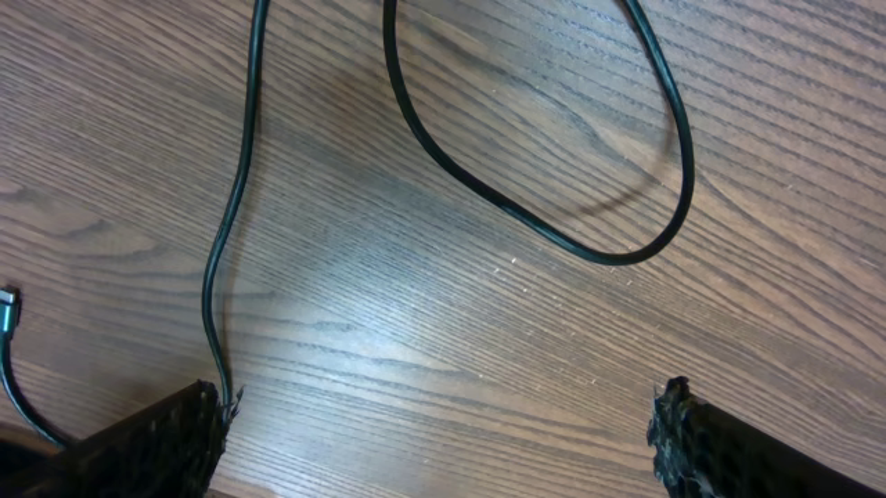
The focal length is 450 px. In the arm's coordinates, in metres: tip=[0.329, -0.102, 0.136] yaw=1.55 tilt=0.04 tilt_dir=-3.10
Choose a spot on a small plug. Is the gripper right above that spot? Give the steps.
Small plug: at (10, 296)
Where the gripper would land: (445, 200)
Gap right in the image ~ -0.249 m
Gap up in the image ~ -0.060 m
Image right, in the arm's axes = (cos(yaw), sin(yaw)) = (cos(1.55), sin(1.55)) = (0.021, 1.000)
Image up, in the arm's axes = (-sin(yaw), cos(yaw)) = (-1.000, 0.021)
Move = gap right * image right + gap up * image up = -0.249 * (0.021, 1.000) + (-0.060) * (-1.000, 0.021) = (0.055, -0.250) m
Target = tip + move = (0.329, -0.102) + (0.055, -0.250) = (0.384, -0.352) m
Distance to move = sqrt(0.055**2 + (-0.250)**2) = 0.256 m
Lined up (within 0.02 m)? 0.256 >= 0.02, so no
